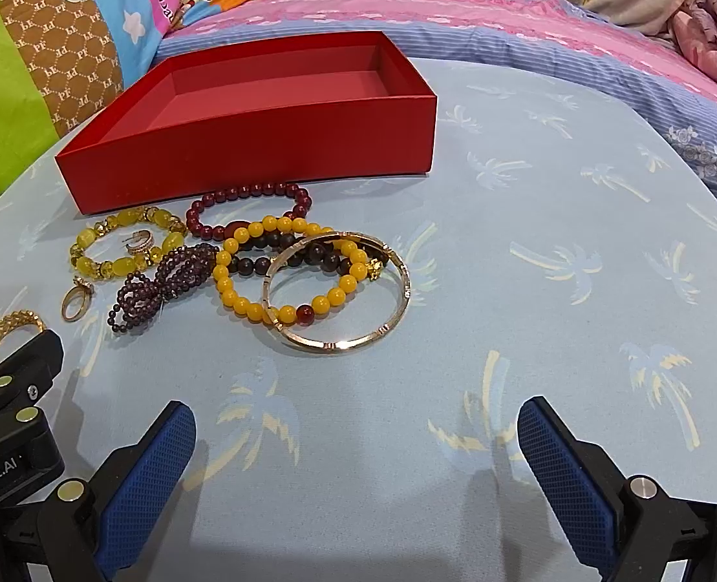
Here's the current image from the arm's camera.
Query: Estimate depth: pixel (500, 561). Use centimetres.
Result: It's 10 cm away.
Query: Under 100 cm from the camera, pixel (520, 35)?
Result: yes
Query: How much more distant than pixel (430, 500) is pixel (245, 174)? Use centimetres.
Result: Around 11 cm, I think.
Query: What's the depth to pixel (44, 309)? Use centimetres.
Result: The camera is 17 cm from pixel (44, 309).
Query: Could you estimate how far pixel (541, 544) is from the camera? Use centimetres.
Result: 10 cm from the camera.
